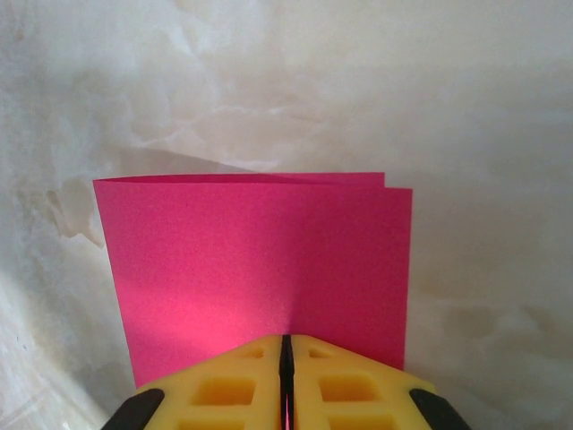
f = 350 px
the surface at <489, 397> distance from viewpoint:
3 inches.
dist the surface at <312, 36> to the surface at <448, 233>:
2 inches.
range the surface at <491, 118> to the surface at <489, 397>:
2 inches.
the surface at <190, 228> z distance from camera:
4 inches.
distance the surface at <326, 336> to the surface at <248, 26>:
3 inches.
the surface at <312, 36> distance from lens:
3 inches.
